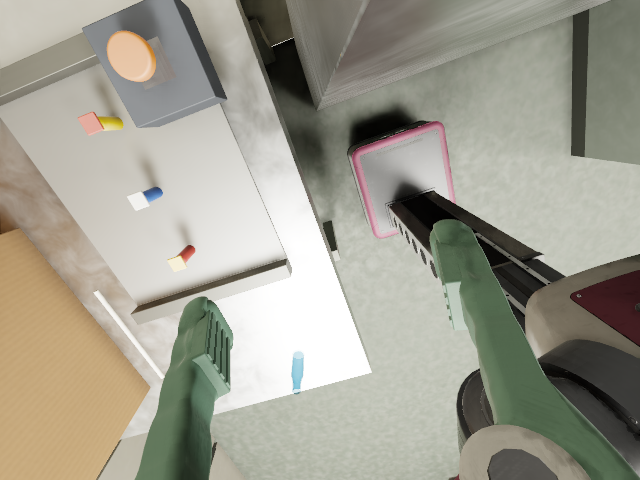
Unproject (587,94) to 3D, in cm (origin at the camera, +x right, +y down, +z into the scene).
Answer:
(116.6, -63.4, 122.9)

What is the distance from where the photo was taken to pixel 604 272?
31.8 centimetres

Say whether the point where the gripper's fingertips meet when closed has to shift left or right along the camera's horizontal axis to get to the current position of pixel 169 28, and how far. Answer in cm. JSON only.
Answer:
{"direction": "left", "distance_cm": 18.6}

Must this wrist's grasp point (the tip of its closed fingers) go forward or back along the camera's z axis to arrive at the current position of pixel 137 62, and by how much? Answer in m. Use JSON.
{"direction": "forward", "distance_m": 0.181}

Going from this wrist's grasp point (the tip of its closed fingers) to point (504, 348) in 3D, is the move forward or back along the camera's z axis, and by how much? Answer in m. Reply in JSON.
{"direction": "back", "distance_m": 0.069}

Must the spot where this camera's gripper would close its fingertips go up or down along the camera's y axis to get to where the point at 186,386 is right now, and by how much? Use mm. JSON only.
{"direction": "down", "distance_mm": 26}

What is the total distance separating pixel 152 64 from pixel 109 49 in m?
0.044

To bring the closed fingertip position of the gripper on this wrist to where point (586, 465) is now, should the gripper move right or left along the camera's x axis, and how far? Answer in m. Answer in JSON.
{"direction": "right", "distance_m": 0.040}

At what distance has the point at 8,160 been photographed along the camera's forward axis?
484mm

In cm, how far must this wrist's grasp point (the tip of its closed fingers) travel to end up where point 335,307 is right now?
50.4

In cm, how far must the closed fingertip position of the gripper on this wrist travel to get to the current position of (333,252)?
103.5

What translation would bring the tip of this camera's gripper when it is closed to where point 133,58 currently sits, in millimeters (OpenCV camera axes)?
(-210, -223, 180)

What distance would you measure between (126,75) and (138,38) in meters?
0.041

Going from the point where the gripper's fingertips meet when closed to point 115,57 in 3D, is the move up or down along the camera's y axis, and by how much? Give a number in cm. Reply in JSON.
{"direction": "up", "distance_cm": 22.4}

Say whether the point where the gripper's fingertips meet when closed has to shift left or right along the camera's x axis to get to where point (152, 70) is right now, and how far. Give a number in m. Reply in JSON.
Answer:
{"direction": "left", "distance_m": 0.195}

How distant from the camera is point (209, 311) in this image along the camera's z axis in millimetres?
126

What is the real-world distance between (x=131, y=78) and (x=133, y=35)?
4.3 cm

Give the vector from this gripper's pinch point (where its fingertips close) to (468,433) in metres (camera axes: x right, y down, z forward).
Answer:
(0.118, 0.136, 0.095)

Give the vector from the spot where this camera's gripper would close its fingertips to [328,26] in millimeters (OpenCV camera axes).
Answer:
(3, -159, 48)

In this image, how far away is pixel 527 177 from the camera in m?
1.449
